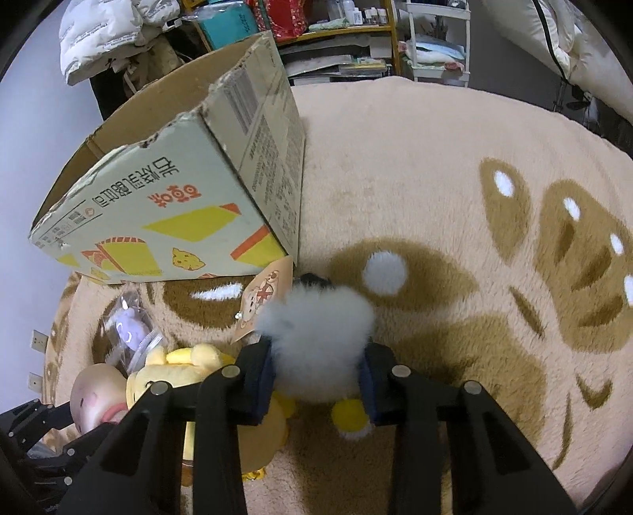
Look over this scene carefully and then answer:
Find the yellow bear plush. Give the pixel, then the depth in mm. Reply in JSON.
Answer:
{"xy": [178, 368], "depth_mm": 99}

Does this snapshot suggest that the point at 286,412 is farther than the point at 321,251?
No

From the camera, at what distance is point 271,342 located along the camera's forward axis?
0.318 feet

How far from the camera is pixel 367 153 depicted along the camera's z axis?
18.9cm

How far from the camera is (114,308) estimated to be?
0.569 ft

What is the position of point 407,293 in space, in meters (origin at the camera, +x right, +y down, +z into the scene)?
(0.052, 0.017, 0.130)

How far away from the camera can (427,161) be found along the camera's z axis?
17.1 cm

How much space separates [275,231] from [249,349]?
56 mm

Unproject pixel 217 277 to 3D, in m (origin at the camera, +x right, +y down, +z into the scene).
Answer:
(-0.071, 0.010, 0.167)

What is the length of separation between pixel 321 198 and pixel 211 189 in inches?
3.96

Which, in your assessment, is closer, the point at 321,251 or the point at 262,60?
the point at 262,60

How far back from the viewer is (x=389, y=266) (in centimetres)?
14.0

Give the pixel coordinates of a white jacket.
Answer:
(103, 31)

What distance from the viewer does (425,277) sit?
0.431ft

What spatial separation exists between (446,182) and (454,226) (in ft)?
0.13

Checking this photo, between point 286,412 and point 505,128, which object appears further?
point 505,128

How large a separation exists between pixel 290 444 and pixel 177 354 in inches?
3.16

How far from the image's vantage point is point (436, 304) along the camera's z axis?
0.403 ft

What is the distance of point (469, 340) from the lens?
10.9cm

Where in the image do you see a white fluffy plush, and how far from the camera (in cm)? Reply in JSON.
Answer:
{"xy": [316, 332], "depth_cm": 9.4}
